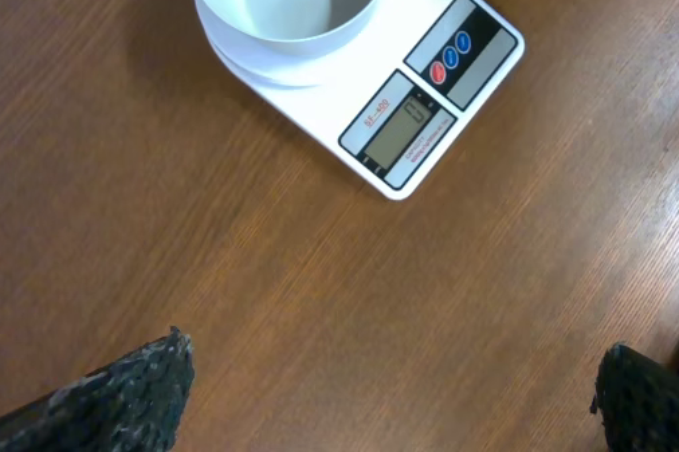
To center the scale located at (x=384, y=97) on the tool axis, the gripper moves 1.2 centimetres to the left and 1.0 centimetres up.
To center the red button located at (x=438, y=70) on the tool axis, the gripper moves 2.6 centimetres to the right and 2.6 centimetres up.
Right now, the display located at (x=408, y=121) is 23.0 centimetres from the gripper tips.
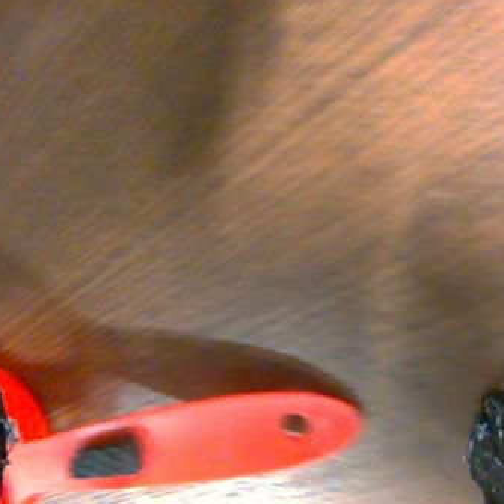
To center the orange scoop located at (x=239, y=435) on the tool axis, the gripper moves 0.2 centimetres to the left and 2.2 centimetres down.
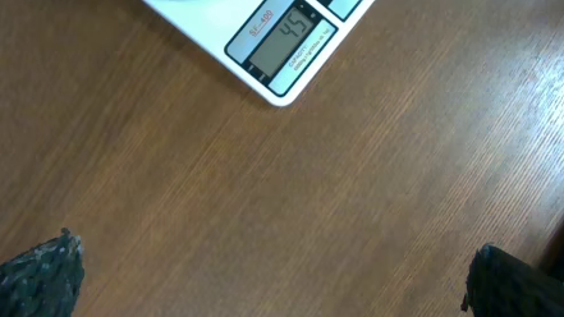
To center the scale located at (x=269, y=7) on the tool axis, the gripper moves 0.9 centimetres to the left and 1.2 centimetres up.
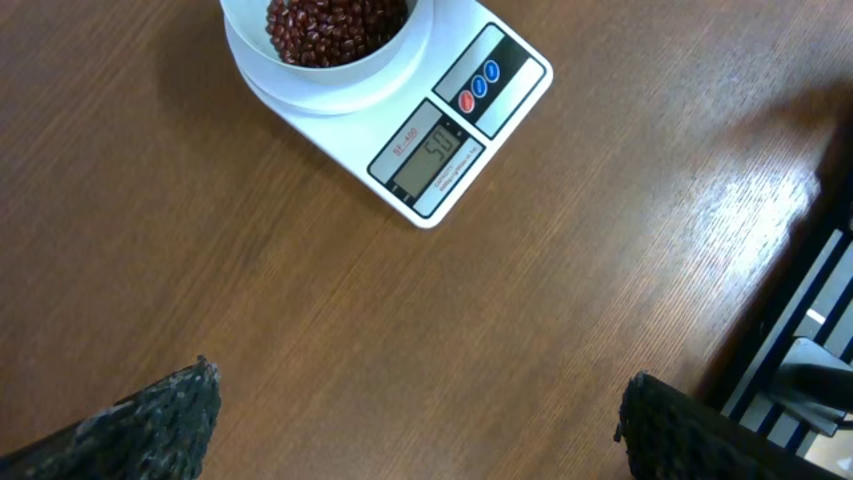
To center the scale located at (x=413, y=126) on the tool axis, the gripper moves 1.0 centimetres to the left and 1.1 centimetres up.
